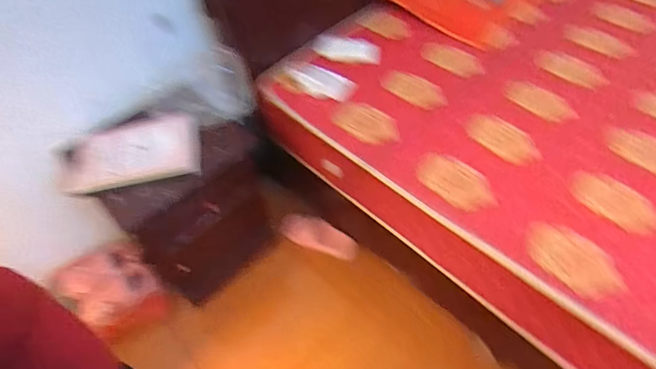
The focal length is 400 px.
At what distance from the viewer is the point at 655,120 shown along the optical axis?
107.3 centimetres

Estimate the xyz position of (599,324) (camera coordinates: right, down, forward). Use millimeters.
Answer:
(504, 259, 736)

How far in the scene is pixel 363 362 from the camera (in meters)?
1.405

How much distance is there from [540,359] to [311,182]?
3.017 feet

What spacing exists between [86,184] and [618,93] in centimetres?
144.1

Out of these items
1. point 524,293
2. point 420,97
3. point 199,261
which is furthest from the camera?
point 199,261

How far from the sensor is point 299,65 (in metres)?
1.226

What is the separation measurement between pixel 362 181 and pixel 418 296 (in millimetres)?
507

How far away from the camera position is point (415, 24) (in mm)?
1266

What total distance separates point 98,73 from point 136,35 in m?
0.174

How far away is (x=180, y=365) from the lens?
50.21 inches

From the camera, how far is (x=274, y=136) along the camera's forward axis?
118.4 centimetres

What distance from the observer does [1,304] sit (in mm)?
382

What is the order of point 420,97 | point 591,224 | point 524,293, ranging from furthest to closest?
point 420,97 → point 524,293 → point 591,224

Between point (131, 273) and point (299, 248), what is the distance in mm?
545

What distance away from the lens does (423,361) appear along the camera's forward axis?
1381mm

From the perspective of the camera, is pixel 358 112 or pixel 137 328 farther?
pixel 137 328

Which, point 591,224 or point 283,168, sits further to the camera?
point 283,168

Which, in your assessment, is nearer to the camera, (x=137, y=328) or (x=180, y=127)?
(x=180, y=127)

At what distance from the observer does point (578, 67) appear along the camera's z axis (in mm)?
1166

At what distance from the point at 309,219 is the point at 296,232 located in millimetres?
64

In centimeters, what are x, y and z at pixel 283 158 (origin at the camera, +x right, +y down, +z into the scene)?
(-13.7, -7.9, 122.8)

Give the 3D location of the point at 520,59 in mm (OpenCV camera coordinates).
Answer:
(573, -371, 1177)
